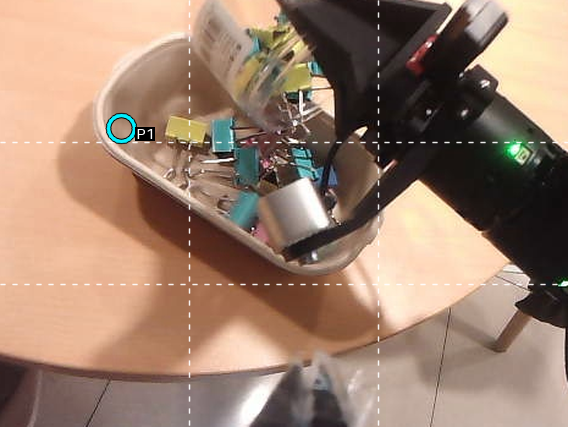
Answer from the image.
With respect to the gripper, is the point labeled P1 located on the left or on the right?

left

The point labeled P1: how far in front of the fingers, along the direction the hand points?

0.250 m

